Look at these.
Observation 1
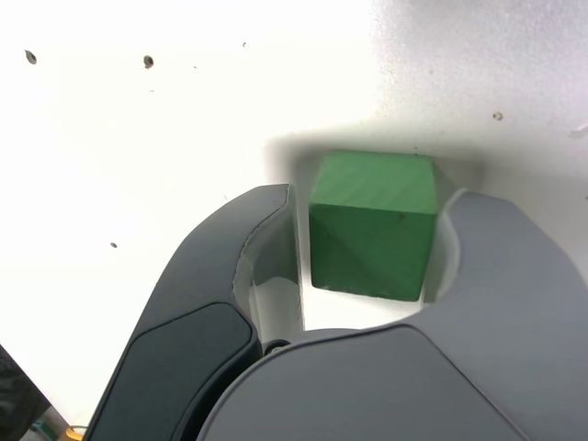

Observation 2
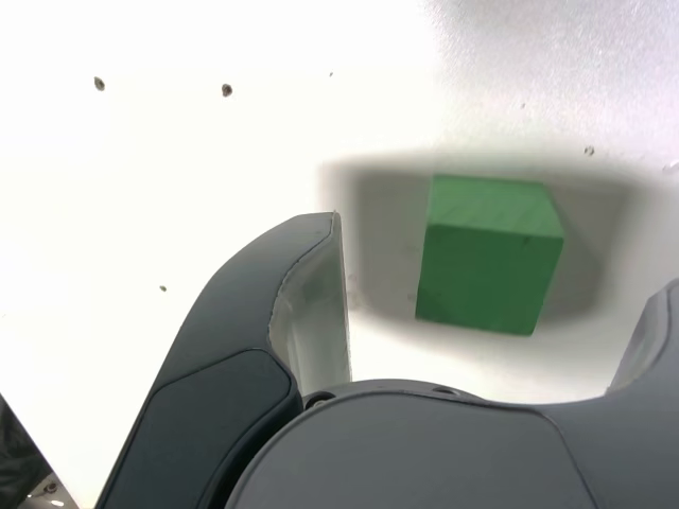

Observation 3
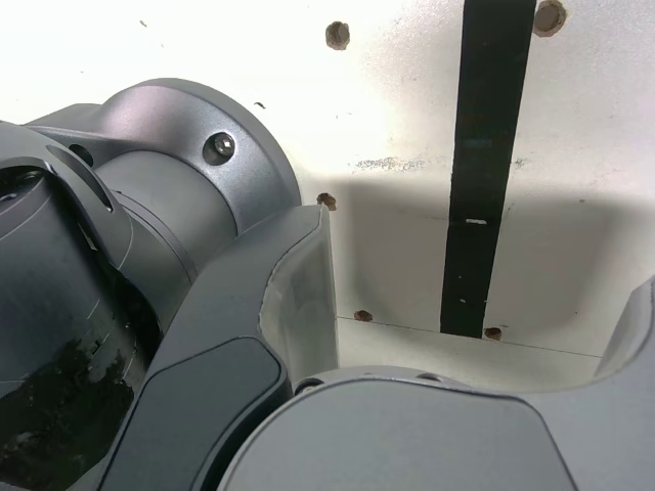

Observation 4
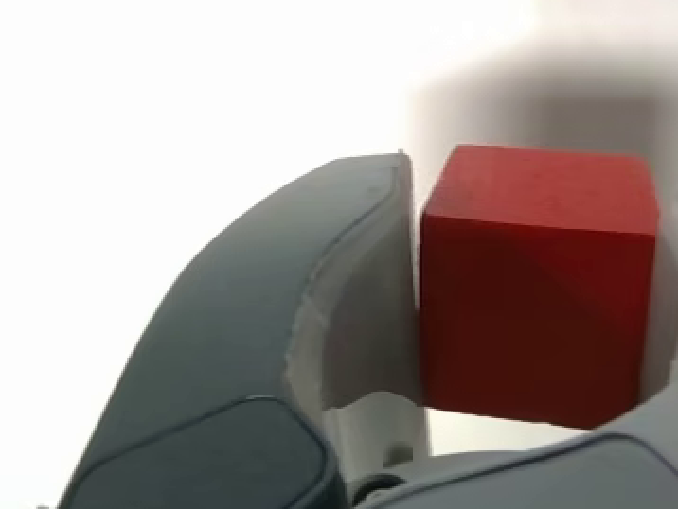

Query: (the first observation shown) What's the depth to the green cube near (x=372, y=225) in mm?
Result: It's 111mm away.
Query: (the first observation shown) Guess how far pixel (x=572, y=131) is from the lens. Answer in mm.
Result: I'd say 120mm.
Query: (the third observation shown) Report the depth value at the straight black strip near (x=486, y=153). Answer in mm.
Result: About 144mm from the camera.
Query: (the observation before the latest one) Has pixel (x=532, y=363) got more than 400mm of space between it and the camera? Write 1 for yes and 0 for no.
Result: 0
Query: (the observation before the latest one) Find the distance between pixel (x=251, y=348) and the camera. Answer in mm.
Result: Around 72mm.
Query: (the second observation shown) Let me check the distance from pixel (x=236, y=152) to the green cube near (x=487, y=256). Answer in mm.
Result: The distance is about 109mm.
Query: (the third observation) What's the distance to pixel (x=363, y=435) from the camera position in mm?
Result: Around 54mm.
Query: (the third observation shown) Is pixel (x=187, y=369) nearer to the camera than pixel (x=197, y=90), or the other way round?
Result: Pixel (x=187, y=369), by the look of it.
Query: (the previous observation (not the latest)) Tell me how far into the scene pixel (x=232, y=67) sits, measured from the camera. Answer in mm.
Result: Somewhere near 152mm.
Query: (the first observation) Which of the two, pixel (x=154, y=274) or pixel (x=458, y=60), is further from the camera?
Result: Pixel (x=154, y=274) is more distant.
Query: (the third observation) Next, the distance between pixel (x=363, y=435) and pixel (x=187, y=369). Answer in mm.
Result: My estimate is 33mm.
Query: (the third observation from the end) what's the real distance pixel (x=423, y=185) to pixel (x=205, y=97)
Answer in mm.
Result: Approximately 93mm.
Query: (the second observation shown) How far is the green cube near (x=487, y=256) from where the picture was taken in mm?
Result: Somewhere near 127mm.
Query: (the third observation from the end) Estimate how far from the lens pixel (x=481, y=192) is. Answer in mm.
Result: Looks like 143mm.
